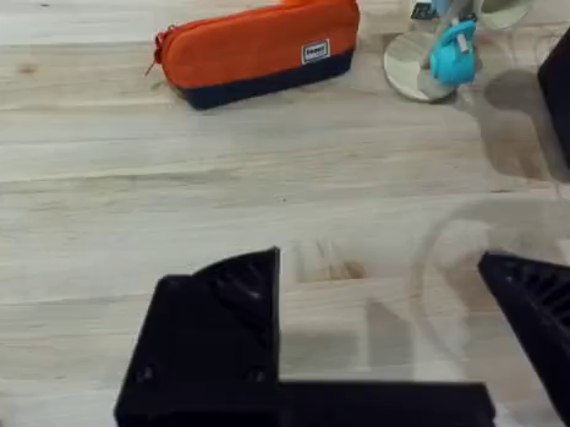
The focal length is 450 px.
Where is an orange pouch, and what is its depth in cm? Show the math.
Location: (267, 49)
Endpoints: (165, 73), (357, 28)
Size in the image = sqrt((357 - 165)^2 + (73 - 28)^2) = 197 px
Actual size: about 22.9 cm
Depth = focal length * actual size / size in the image = 450 * 22.9 / 197 = 52.3 cm
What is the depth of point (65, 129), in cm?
53.0
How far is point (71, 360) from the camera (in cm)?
45.3
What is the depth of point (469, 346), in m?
0.474
